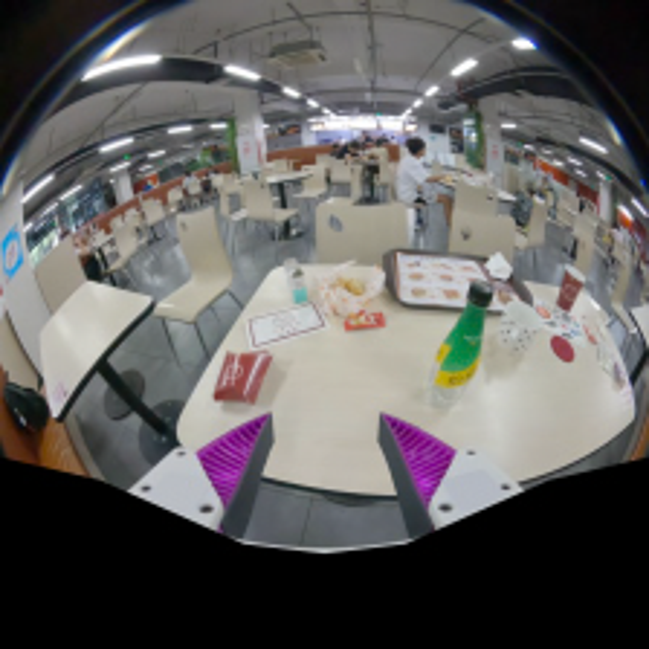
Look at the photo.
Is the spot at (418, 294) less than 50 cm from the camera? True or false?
false

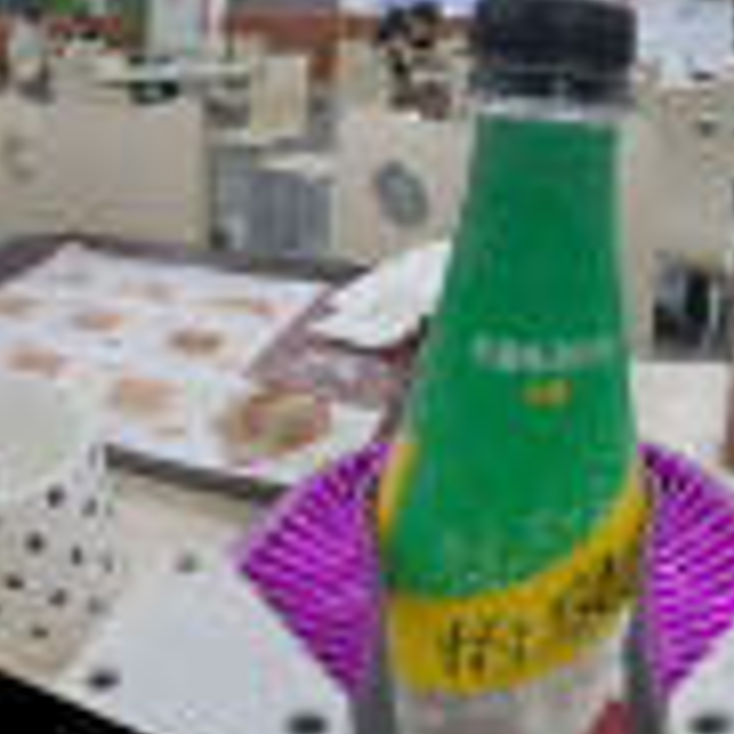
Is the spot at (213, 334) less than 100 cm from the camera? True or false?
true

